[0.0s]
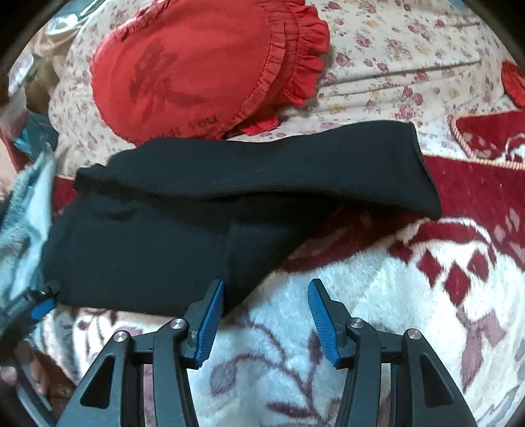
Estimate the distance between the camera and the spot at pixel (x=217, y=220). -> 15.3 cm
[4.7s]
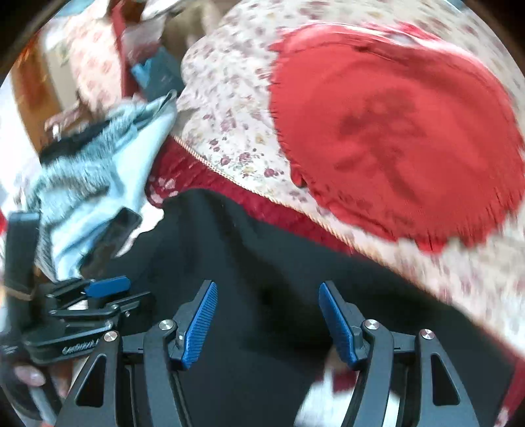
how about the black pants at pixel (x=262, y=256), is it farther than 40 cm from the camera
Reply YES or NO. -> NO
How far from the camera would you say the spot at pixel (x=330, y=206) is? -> 29.8 cm
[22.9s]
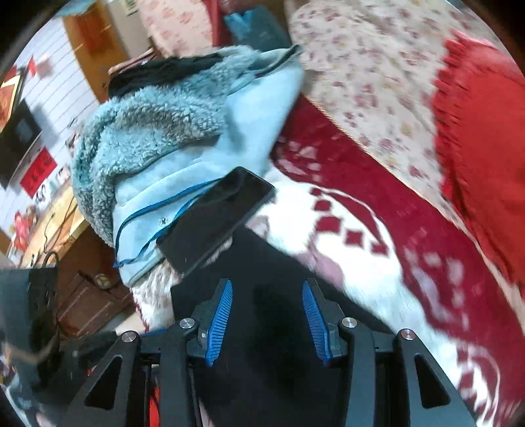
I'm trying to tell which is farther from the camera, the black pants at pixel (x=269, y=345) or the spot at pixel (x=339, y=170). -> the spot at pixel (x=339, y=170)
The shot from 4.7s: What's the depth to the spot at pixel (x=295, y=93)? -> 21.9 cm
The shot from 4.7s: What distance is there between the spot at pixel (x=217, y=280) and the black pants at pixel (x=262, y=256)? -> 5.2 cm
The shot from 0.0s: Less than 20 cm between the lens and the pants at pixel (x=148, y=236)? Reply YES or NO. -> YES
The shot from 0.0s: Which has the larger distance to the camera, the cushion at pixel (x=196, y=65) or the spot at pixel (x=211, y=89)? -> the spot at pixel (x=211, y=89)
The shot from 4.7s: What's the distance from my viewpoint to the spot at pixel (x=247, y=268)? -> 18.2 cm
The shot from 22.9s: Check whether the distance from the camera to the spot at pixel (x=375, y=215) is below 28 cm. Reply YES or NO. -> YES
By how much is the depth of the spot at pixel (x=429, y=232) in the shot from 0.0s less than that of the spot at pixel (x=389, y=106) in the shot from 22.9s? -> 16.8 cm
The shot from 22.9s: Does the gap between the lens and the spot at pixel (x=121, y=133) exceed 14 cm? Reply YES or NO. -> YES
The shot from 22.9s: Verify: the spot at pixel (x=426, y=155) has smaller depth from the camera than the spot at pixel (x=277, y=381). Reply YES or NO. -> NO
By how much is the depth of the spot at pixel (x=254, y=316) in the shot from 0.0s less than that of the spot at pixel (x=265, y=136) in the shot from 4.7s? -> 27.7 cm
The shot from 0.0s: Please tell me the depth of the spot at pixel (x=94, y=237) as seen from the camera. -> 18.3 cm
